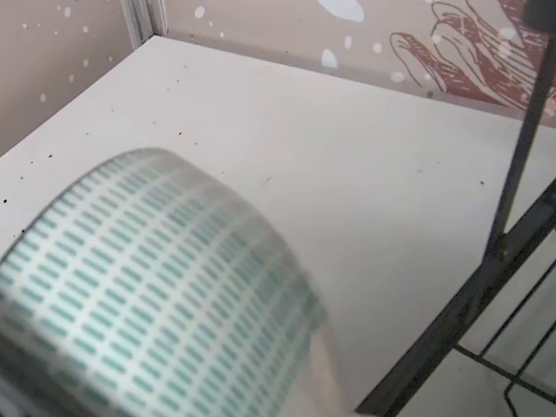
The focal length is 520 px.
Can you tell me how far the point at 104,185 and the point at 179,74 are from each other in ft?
1.909

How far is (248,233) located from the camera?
0.087 meters

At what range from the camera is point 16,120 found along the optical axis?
628 mm

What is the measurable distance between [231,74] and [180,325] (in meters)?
0.571

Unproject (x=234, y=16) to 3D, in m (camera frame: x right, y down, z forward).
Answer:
(-0.060, -0.218, 0.673)

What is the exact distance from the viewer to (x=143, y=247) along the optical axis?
0.071 m

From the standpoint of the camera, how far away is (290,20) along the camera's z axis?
2.087 feet

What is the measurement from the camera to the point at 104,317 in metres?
0.064

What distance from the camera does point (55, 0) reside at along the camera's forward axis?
627 millimetres

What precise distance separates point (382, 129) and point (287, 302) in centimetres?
45.1

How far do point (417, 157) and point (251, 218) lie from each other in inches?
16.47

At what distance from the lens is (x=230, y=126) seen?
54.9cm

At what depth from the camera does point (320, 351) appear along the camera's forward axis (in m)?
0.087

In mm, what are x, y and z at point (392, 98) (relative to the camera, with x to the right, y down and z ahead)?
(93, -92, 553)

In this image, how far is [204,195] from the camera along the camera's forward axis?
0.086 m

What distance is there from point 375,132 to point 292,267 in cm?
44.0

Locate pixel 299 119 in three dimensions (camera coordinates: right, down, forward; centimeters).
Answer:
(1.3, -7.8, 54.3)
